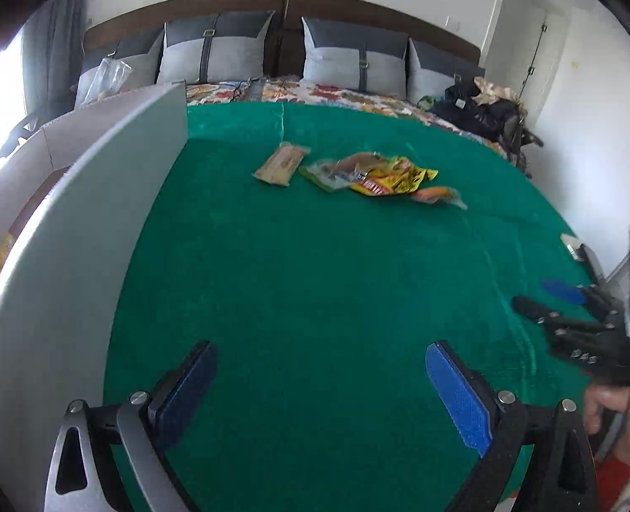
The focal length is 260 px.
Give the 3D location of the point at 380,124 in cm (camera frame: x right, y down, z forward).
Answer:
(14.3, -29.4, 50.7)

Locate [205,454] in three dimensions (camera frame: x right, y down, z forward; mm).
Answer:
(-65, 114, 107)

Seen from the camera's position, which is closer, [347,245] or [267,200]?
[347,245]

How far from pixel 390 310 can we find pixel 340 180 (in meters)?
0.169

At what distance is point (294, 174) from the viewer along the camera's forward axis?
304 millimetres

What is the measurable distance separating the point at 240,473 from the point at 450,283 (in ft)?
0.756

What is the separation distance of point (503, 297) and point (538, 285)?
96 millimetres

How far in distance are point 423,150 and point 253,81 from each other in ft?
3.034

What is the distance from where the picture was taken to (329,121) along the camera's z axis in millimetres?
462

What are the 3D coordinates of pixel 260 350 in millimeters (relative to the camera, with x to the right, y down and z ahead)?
(-36, 62, 159)

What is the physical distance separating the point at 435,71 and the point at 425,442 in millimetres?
1599

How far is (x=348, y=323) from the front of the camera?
0.181 metres

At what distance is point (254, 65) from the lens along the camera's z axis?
0.969 meters

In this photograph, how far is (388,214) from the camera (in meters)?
0.276

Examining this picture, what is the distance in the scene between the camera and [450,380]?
0.271 ft

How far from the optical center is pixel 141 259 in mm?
192

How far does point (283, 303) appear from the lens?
185 mm

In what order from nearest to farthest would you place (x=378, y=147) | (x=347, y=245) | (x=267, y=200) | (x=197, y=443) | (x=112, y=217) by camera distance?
(x=197, y=443) < (x=112, y=217) < (x=347, y=245) < (x=267, y=200) < (x=378, y=147)

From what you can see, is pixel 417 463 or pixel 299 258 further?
pixel 299 258

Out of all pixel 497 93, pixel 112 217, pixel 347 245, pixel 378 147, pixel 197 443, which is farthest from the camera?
pixel 497 93

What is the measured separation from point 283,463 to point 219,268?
0.149 meters

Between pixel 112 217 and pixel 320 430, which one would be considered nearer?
pixel 320 430

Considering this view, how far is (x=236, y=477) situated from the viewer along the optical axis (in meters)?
0.101
